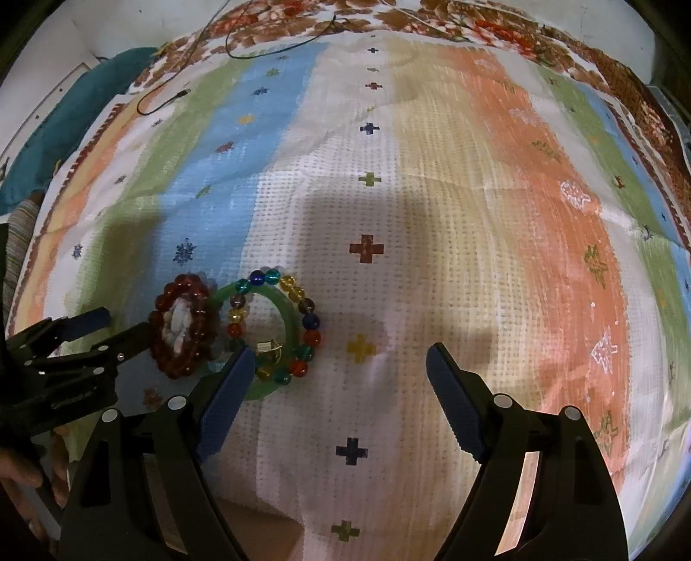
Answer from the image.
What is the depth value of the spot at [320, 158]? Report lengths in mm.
Approximately 192 millimetres
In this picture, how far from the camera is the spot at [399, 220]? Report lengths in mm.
Approximately 165 millimetres
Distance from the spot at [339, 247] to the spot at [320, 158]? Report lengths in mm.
Approximately 83 millimetres
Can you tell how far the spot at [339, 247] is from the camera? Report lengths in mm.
Approximately 162 millimetres
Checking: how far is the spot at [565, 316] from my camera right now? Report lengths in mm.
Approximately 132 millimetres
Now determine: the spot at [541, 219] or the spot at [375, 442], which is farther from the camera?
The spot at [541, 219]
